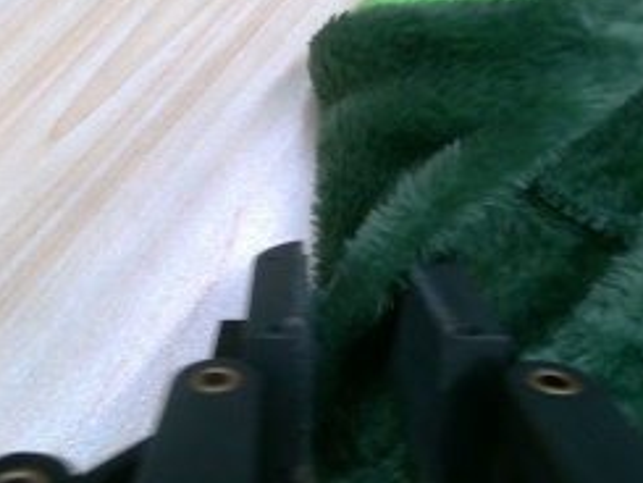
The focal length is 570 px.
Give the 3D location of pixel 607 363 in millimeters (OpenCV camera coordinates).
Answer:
(38, 16, 77)

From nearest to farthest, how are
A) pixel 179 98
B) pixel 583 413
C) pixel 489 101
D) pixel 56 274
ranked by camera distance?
pixel 583 413 → pixel 489 101 → pixel 56 274 → pixel 179 98

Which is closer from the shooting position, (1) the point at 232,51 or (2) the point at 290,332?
(2) the point at 290,332

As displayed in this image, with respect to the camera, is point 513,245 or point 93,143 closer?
point 513,245

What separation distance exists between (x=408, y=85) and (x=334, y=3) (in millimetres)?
81

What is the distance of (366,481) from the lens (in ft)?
0.271

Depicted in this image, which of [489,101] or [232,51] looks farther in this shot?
[232,51]

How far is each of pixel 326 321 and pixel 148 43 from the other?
101mm

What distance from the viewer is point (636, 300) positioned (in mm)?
91

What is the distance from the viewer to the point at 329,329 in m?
0.081

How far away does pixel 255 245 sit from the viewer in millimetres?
123

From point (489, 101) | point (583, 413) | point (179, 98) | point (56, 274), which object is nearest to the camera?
point (583, 413)

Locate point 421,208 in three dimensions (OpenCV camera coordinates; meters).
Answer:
(0.013, -0.004, 0.077)

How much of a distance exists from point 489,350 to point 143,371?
0.229 ft

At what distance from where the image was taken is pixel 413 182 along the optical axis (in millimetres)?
78

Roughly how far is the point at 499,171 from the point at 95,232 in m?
0.086

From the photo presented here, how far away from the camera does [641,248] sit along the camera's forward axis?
0.315 ft

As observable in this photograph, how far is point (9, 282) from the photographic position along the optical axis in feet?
0.380

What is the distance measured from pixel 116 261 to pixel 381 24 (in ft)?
0.234

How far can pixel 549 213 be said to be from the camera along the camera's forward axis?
111mm

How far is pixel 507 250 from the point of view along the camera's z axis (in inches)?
3.89

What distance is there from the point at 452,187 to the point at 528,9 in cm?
2.6

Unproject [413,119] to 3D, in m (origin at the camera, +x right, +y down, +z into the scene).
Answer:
(0.013, -0.018, 0.085)
